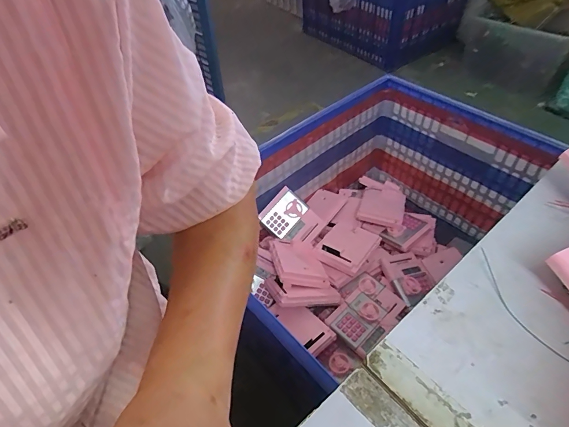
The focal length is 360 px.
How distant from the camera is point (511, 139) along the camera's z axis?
932mm

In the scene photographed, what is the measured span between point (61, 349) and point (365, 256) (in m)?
0.802

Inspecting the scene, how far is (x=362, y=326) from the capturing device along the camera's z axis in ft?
2.769

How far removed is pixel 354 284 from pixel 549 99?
139.0cm

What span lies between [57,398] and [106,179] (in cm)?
12.8

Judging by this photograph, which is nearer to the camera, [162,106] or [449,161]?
[162,106]

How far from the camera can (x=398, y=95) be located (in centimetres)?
109.9

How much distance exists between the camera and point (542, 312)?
320 mm

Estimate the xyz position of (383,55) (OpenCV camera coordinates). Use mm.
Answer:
(540, -859, 1986)

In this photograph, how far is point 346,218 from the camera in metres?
1.099

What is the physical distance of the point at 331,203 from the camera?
3.800 feet

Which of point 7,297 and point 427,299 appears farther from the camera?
point 427,299

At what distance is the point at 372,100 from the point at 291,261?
570mm

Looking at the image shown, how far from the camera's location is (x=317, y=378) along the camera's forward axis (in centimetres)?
54.4

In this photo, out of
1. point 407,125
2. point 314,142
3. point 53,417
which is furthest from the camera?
point 407,125

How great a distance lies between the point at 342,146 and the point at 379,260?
0.392m

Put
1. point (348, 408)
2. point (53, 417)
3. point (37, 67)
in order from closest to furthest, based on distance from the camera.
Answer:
point (37, 67) → point (53, 417) → point (348, 408)

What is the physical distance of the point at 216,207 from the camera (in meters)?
0.313

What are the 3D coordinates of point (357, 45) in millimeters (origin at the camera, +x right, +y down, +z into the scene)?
(409, -946, 2053)

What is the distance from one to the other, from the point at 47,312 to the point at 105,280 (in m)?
0.032

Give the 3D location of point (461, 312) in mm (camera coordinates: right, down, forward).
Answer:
(157, 88, 325)

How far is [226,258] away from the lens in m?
0.307
